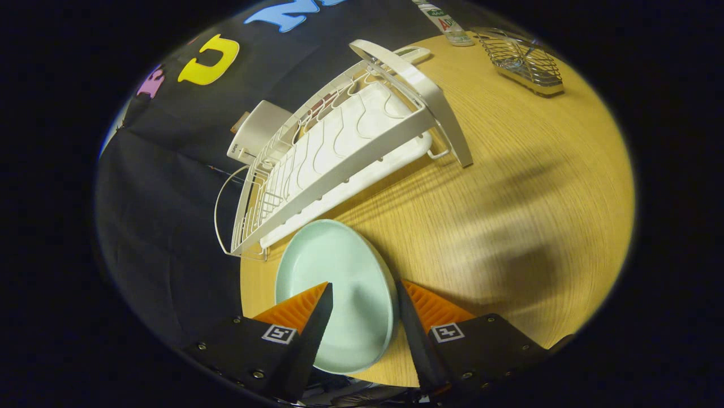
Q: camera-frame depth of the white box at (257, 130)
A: 34.8cm
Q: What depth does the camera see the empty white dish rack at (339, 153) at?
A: 28.0cm
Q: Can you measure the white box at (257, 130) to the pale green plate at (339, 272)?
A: 41.0cm
